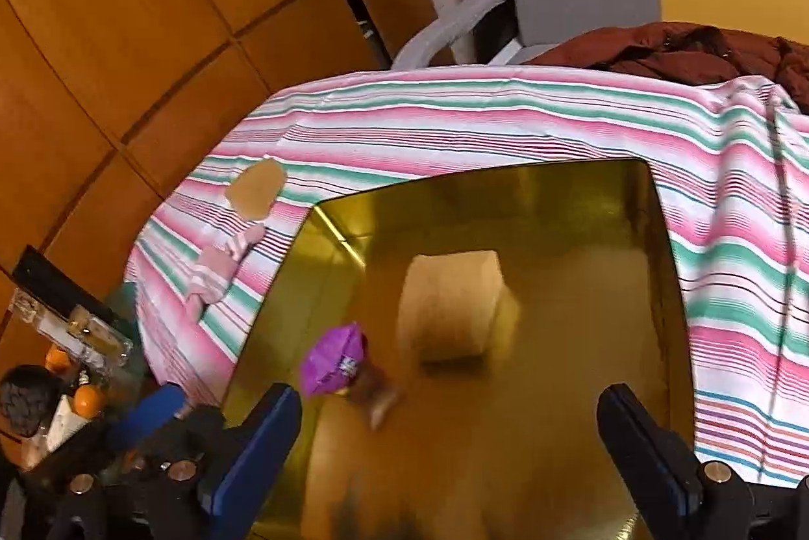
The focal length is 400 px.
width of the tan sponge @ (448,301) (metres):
0.062
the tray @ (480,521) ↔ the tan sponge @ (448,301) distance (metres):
0.131
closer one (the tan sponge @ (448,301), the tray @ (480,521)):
tray
